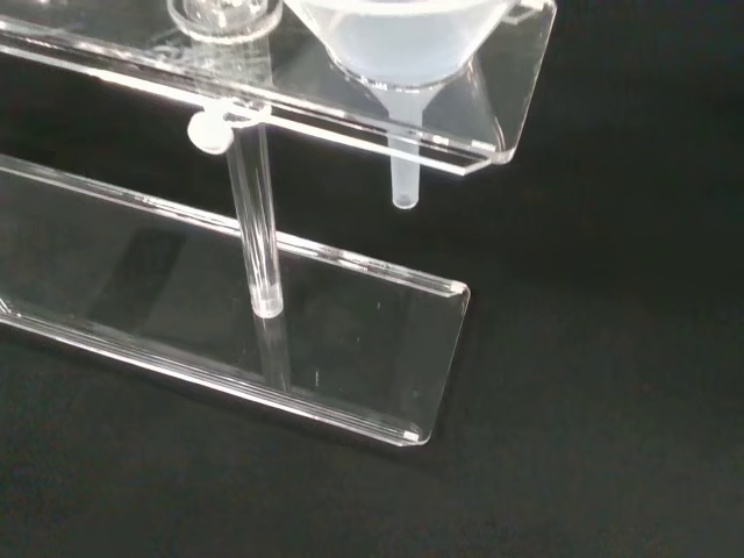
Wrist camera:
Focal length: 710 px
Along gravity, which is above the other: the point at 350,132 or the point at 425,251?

The point at 350,132 is higher.

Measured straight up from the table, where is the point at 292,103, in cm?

Its height is 18.1 cm.

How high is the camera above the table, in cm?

The camera is at 31.6 cm.

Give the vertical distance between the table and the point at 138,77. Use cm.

It's 17.8 cm up.

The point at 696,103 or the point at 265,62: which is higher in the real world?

It's the point at 265,62.

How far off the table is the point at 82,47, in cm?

Its height is 18.1 cm.

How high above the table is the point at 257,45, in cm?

It's 18.2 cm up.

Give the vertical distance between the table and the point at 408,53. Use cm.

It's 20.2 cm up.

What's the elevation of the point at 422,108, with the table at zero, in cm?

Its height is 18.3 cm.

